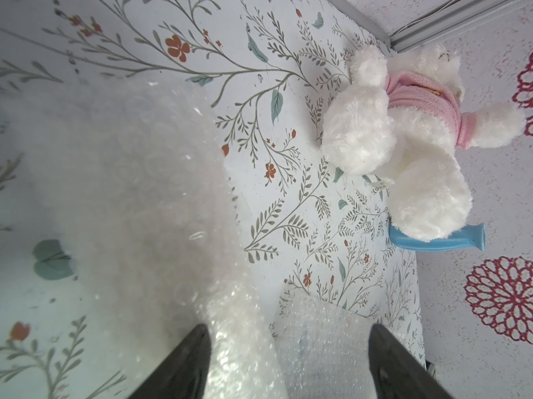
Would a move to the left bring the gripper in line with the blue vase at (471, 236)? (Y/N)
N
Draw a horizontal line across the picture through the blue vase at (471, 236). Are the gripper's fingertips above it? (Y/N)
N.
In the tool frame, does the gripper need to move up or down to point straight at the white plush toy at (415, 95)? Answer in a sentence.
For pointing at the white plush toy at (415, 95), the required vertical shift in the end effector's frame is up.
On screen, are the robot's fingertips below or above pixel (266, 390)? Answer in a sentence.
In the image, the robot's fingertips are above pixel (266, 390).
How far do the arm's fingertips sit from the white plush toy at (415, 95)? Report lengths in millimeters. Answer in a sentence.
The white plush toy at (415, 95) lies roughly 321 mm from the fingertips.
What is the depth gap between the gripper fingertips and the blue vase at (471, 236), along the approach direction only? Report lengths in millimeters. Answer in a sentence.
Looking down the gripper's axis, the fingertips are behind the blue vase at (471, 236) by 224 mm.
